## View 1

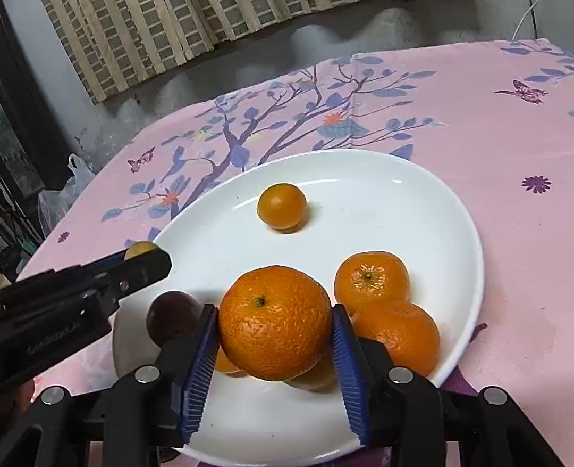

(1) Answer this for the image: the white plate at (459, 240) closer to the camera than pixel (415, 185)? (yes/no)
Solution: yes
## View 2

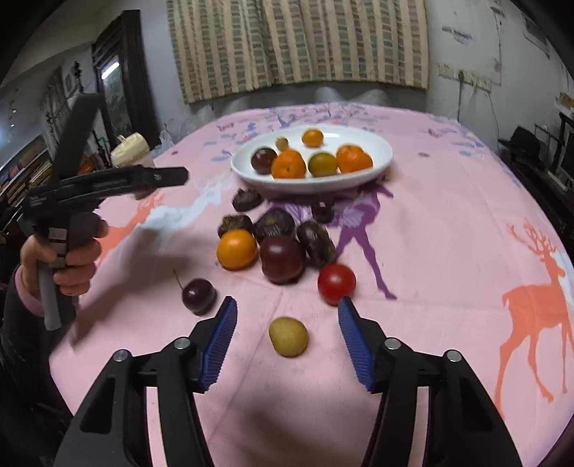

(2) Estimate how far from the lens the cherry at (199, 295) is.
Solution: around 163 mm
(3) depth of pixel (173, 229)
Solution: around 270 mm
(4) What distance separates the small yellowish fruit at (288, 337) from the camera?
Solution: around 130 mm
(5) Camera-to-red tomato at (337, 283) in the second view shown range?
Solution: around 155 mm
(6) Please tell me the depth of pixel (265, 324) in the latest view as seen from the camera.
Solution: around 161 mm
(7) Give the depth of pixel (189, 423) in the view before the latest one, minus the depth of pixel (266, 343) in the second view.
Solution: -81 mm
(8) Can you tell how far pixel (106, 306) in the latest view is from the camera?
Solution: around 185 mm
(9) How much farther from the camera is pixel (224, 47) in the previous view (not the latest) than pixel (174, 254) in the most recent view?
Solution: 731 mm
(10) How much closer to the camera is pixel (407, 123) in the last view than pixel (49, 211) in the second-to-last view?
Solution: 537 mm
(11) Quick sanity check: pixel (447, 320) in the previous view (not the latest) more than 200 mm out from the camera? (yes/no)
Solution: no
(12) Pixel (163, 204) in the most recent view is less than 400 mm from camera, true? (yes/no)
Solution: yes
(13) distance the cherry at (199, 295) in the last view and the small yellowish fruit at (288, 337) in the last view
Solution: around 80 mm
